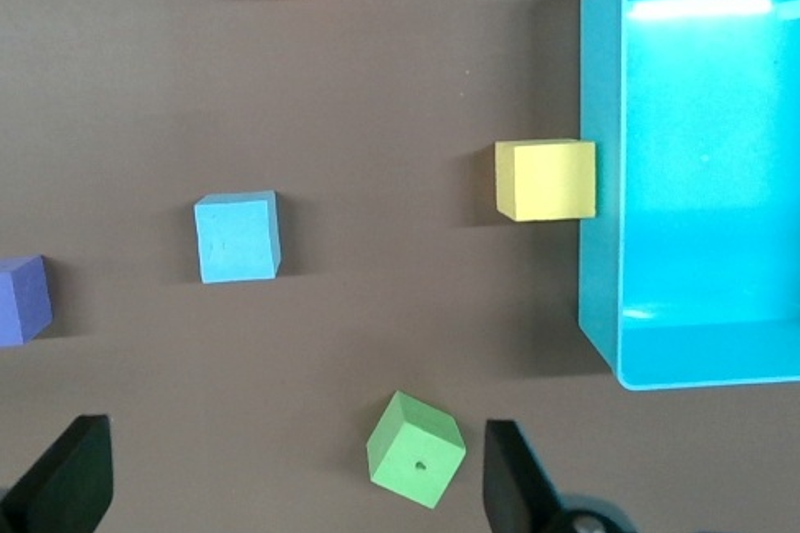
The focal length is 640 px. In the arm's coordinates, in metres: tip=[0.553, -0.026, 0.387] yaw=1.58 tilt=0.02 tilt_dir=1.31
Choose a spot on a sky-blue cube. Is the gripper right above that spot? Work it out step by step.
Sky-blue cube: at (236, 225)
Going straight down, the gripper lands at: (321, 217)
Error right in the image ≈ -0.065 m
Error up in the image ≈ 0.003 m
Image right, in the arm's axes = (cos(yaw), sin(yaw)) = (cos(1.58), sin(1.58)) = (-0.009, 1.000)
Image up, in the arm's axes = (-sin(yaw), cos(yaw)) = (-1.000, -0.009)
Move = error right × image right + error up × image up = -0.065 × (-0.009, 1.000) + 0.003 × (-1.000, -0.009) = (-0.002, -0.065) m
Target = tip + move = (0.553, -0.026) + (-0.002, -0.065) = (0.551, -0.091) m
Distance to move = √((-0.002)² + (-0.065)²) = 0.065 m
Lined up (within 0.02 m)? 0.065 ≥ 0.02, so no
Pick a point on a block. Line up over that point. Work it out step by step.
Block: at (415, 446)
Going straight down, the gripper lands at: (321, 217)
Error right in the image ≈ 0.076 m
Error up in the image ≈ -0.185 m
Image right, in the arm's axes = (cos(yaw), sin(yaw)) = (cos(1.58), sin(1.58)) = (-0.009, 1.000)
Image up, in the arm's axes = (-sin(yaw), cos(yaw)) = (-1.000, -0.009)
Move = error right × image right + error up × image up = 0.076 × (-0.009, 1.000) + (-0.185) × (-1.000, -0.009) = (0.184, 0.078) m
Target = tip + move = (0.553, -0.026) + (0.184, 0.078) = (0.737, 0.052) m
Distance to move = √(0.184² + 0.078²) = 0.200 m
Lined up before the move (within 0.02 m)? 0.200 ≥ 0.02, so no
